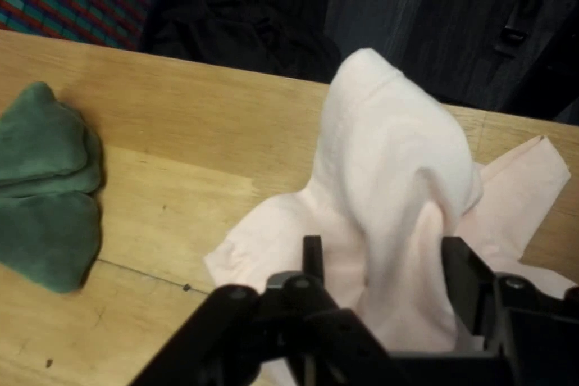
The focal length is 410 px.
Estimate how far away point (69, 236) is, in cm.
26.4
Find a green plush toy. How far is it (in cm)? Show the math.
Pixel: (27, 160)
Edges: (20, 273), (31, 84)
Span in the image = sqrt((31 - 20)^2 + (273 - 84)^2) = 189 px
Real span: about 11.8 cm
Distance from the camera = focal length * real span / span in the image = 410 * 11.8 / 189 = 25.6 cm
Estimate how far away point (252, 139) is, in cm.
25.8
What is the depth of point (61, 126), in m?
0.26
